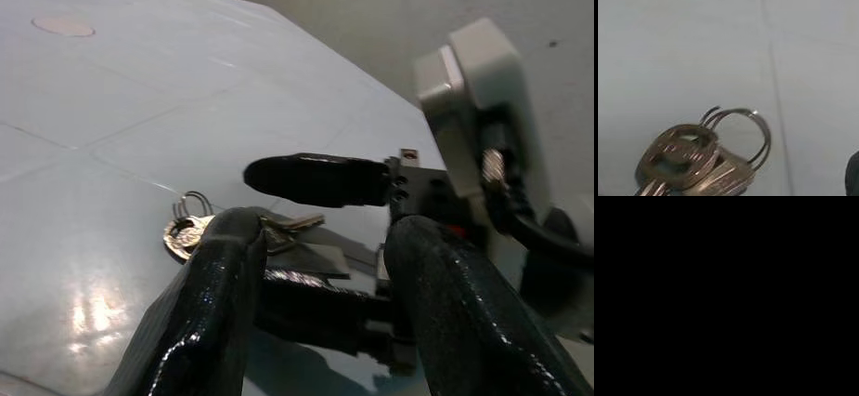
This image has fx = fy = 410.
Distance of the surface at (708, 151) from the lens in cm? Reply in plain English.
The surface at (708, 151) has a depth from the camera of 11.6 cm.
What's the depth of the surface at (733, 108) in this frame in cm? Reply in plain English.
Looking through the camera, the surface at (733, 108) is about 14.1 cm away.
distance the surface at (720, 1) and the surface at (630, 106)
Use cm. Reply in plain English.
The Euclidean distance from the surface at (720, 1) to the surface at (630, 106) measures 8.2 cm.
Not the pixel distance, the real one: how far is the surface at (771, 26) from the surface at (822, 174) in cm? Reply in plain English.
Between the surface at (771, 26) and the surface at (822, 174), the distance is 8.1 cm.
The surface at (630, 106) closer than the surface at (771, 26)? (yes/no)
Yes.
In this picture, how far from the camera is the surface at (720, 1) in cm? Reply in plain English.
The surface at (720, 1) lies at roughly 19.5 cm from the camera.
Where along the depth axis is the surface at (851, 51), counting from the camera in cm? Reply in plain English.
The surface at (851, 51) is at a depth of 18.2 cm.
